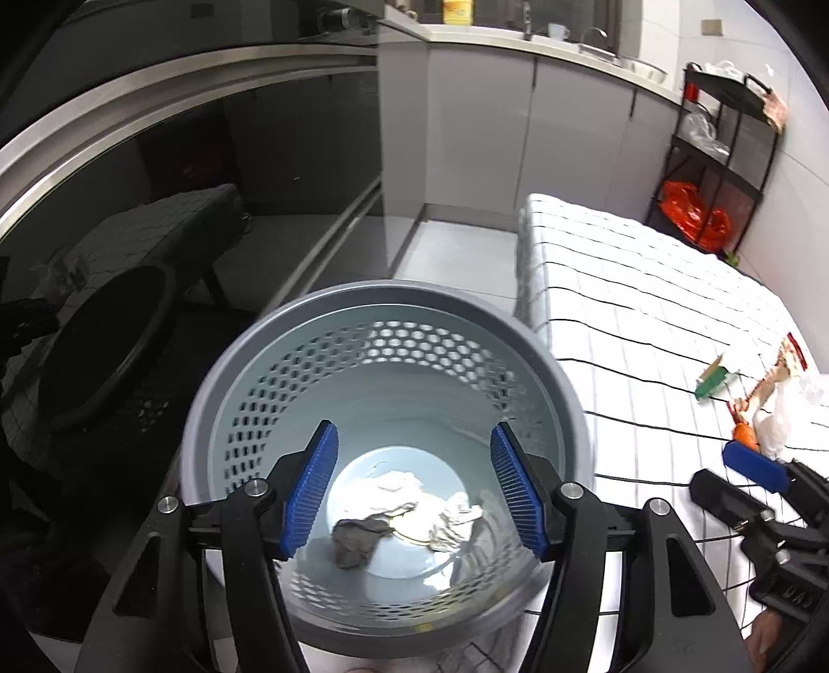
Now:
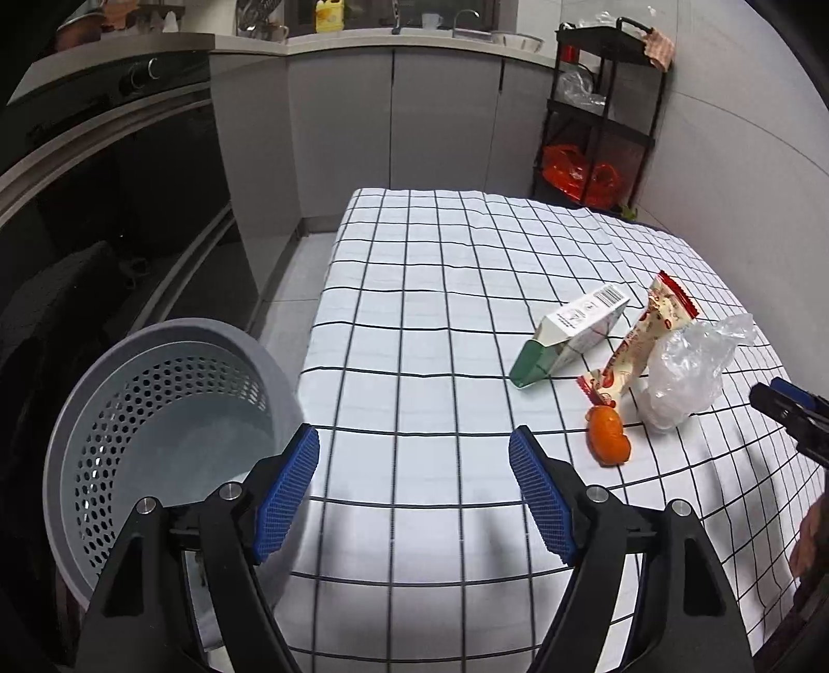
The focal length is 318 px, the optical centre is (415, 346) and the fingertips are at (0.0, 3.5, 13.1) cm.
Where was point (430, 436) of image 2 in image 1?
[655, 428]
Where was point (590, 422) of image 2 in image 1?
[736, 435]
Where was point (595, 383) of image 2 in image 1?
[737, 407]
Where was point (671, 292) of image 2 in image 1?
[793, 349]
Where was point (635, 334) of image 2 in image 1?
[771, 375]
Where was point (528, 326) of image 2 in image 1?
[697, 354]
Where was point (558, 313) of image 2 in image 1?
[729, 351]
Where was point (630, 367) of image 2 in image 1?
[757, 400]
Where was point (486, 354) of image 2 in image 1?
[677, 371]
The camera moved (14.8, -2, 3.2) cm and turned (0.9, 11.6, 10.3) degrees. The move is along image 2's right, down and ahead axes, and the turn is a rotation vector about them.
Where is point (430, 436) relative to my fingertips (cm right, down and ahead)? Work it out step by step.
Same point in image 1: (655, 428)
Lens distortion: too large to triangulate
Depth by eye ≈ 19.7 cm
Right of the camera = (x − centre x) × depth ÷ focal length = (430 − 415) × 19.7 ÷ 318 = 0.9 cm
Down from the camera = (y − centre y) × depth ÷ focal length = (436 − 346) × 19.7 ÷ 318 = 5.6 cm
Offset = (right, down, depth) − fingertips = (0.9, 5.6, 19.7) − (0.0, 3.5, 13.1) = (0.9, 2.1, 6.6) cm
Between the fingers? no
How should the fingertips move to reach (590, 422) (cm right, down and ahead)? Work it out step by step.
Same point in image 1: (736, 435)
Lens distortion: too large to triangulate
Depth by eye ≈ 19.5 cm
Right of the camera ≈ 12.4 cm
Down from the camera ≈ 5.4 cm
Offset = (right, down, depth) − fingertips = (12.4, 5.4, 19.5) − (0.0, 3.5, 13.1) = (12.4, 1.9, 6.4) cm
Between the fingers? no
